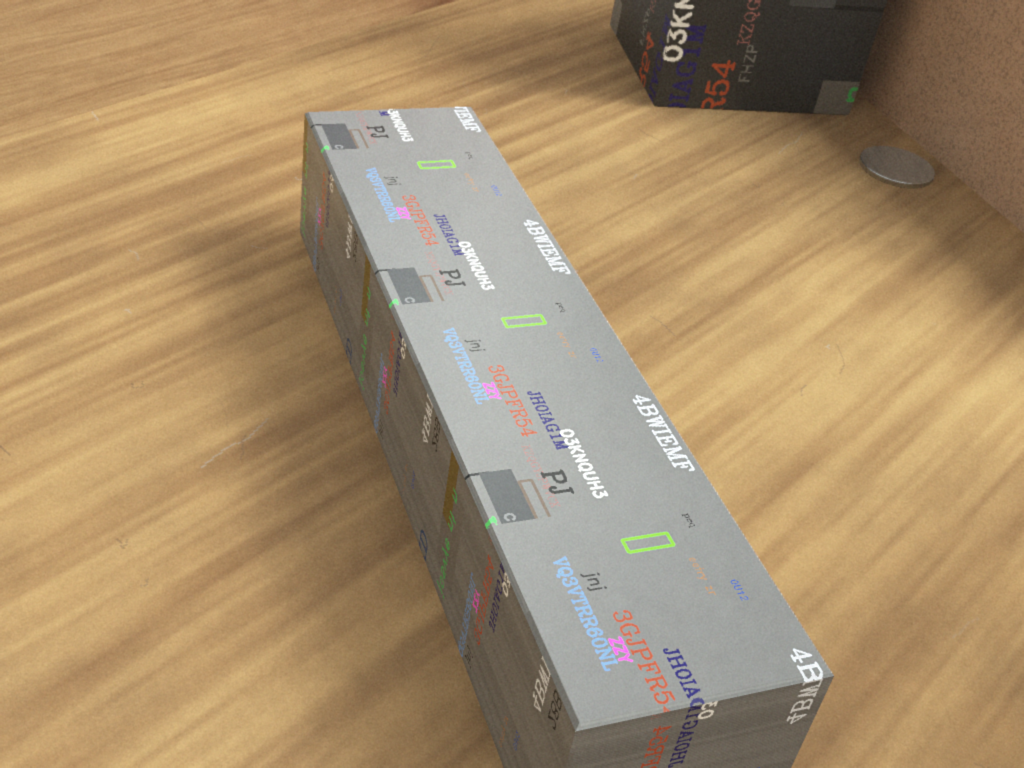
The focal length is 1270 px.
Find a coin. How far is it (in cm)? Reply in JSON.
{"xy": [896, 167], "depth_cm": 43.1}
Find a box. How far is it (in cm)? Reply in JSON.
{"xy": [543, 468], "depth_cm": 23.5}
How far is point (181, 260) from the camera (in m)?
0.335
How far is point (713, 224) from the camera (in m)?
0.388
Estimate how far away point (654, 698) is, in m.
0.197
